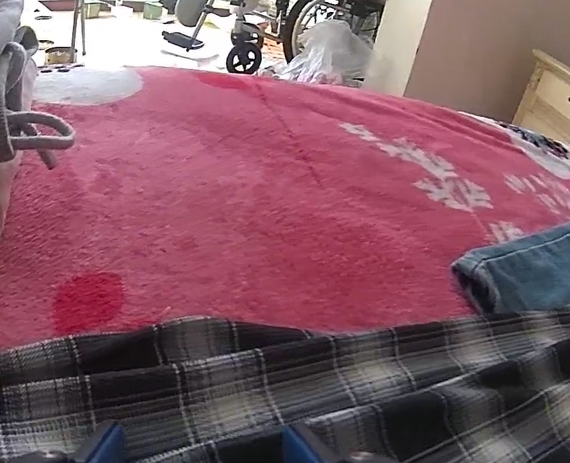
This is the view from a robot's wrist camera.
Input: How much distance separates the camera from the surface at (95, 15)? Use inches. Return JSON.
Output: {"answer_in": 93.9}
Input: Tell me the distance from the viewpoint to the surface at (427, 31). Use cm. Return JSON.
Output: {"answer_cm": 144.8}
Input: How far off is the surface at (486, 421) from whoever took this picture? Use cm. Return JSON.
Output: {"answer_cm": 18.5}
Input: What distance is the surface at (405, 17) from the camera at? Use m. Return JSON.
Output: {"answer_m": 1.535}
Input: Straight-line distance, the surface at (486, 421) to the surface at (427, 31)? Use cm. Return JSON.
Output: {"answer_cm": 149.9}
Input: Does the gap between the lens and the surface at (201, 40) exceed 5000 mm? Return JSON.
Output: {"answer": false}
